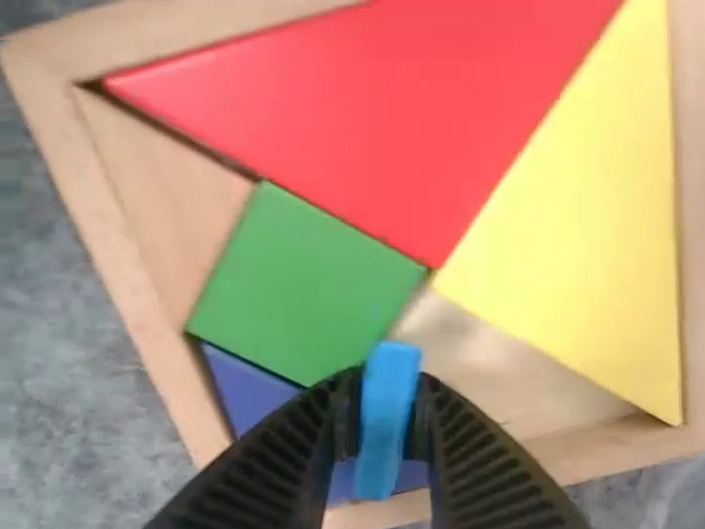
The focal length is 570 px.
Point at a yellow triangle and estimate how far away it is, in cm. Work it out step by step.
Pixel: (588, 239)
Edges: (476, 218), (677, 212)
Apparent span = √((677 − 476)² + (218 − 212)²) = 201 px
Real span ≈ 4.4 cm
Distance = focal length × real span / apparent span = 570 × 4.4 / 201 = 12.5 cm
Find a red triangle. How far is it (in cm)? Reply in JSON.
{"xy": [376, 101], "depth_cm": 10.6}
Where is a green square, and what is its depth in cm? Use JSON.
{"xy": [294, 288], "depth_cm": 11.8}
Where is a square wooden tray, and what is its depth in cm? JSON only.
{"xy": [700, 250], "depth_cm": 12.5}
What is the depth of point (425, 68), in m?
0.105
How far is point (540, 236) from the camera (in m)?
0.120
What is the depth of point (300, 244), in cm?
11.4
